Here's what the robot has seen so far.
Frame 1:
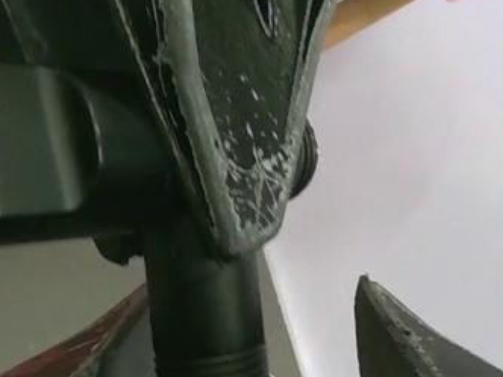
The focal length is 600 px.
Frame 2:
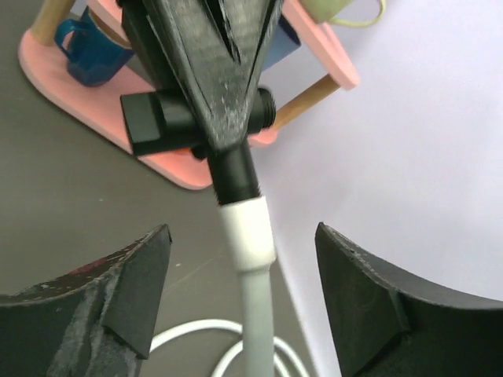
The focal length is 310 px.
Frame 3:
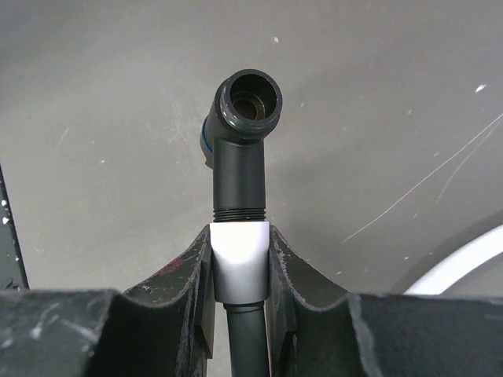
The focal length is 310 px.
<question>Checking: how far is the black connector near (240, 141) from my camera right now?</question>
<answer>About 10.9 cm.</answer>
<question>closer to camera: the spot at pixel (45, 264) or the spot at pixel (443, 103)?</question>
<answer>The spot at pixel (443, 103).</answer>
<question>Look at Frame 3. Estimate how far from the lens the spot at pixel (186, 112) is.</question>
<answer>About 26.6 cm.</answer>
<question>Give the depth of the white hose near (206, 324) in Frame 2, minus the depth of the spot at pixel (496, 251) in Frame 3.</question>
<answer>28.8 cm.</answer>
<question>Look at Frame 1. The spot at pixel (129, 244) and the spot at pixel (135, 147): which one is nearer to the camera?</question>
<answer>The spot at pixel (135, 147).</answer>
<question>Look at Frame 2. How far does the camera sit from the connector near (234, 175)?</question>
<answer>About 13.1 cm.</answer>
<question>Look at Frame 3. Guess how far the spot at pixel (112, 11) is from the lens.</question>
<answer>About 29.6 cm.</answer>
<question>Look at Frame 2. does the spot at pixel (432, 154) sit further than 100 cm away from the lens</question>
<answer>No.</answer>
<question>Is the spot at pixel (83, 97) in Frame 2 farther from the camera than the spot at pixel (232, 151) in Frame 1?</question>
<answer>Yes.</answer>
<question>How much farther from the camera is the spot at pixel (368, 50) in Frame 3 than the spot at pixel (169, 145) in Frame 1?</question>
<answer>15.5 cm.</answer>
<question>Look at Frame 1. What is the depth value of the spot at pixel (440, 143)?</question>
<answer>About 67.5 cm.</answer>
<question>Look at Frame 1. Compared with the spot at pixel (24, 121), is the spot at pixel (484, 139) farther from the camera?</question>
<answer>Yes.</answer>
